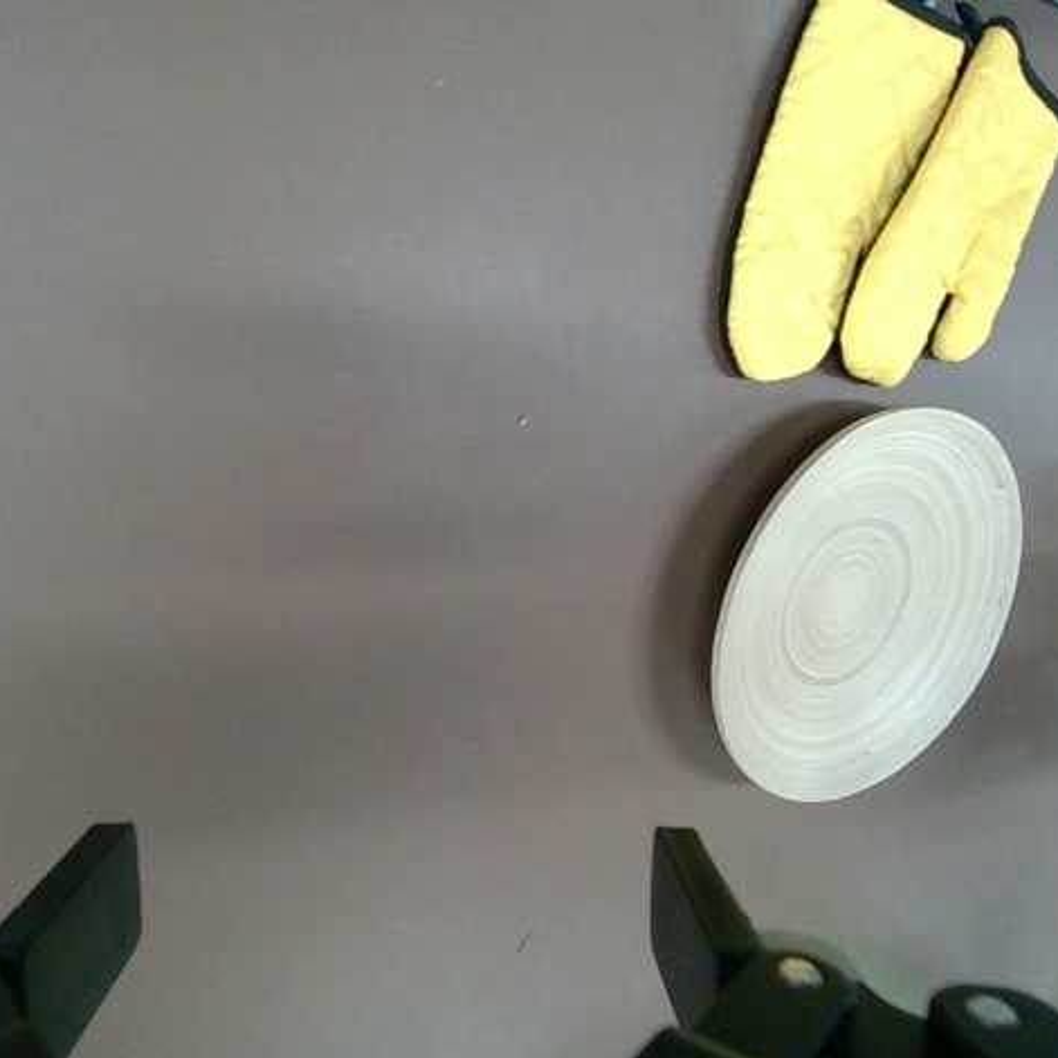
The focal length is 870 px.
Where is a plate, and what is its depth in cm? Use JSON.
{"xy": [874, 578], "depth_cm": 64.9}
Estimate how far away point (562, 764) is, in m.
0.590
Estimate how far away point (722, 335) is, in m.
0.547
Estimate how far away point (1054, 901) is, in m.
0.948
